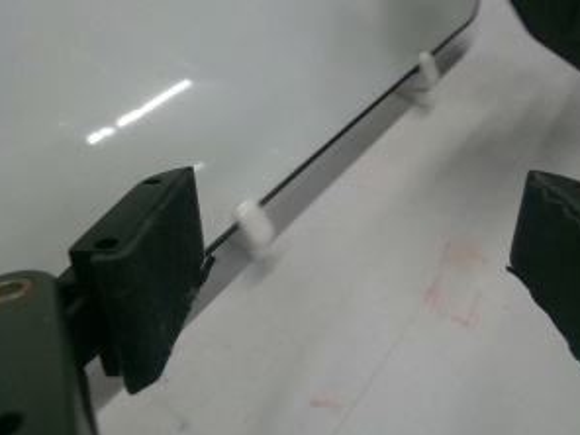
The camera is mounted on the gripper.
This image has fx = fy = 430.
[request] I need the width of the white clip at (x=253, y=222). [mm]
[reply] roughly 14 mm
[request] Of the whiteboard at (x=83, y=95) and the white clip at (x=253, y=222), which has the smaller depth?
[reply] The whiteboard, I think.
